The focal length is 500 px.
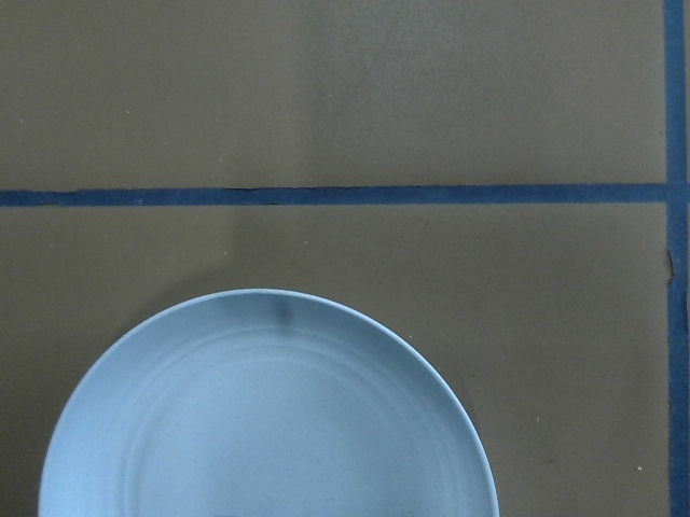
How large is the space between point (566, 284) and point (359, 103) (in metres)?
0.15

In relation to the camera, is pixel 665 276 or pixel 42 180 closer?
pixel 665 276

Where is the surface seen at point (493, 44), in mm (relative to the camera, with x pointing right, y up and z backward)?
(80, 116, -271)

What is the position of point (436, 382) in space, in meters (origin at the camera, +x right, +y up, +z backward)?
(0.043, -0.061, -0.240)

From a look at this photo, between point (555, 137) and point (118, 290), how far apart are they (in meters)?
0.26

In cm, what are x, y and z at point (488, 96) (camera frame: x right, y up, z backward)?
(7.7, 8.7, -27.0)

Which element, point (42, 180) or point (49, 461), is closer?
point (49, 461)

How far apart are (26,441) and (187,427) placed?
0.10m

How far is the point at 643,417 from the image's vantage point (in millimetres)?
256

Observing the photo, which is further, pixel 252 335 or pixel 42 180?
pixel 42 180

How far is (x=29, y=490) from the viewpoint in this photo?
0.946ft

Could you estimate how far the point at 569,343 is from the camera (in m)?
0.26

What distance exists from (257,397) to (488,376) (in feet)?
0.41

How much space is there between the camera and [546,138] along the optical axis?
266mm

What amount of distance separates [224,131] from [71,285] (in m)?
0.13

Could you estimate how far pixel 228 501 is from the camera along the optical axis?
0.27 m

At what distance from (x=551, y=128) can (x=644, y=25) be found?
74 millimetres

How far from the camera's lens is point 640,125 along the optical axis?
0.26 m

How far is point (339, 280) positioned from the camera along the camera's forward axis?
0.28m

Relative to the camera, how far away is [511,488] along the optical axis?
0.26 m

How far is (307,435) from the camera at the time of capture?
268mm
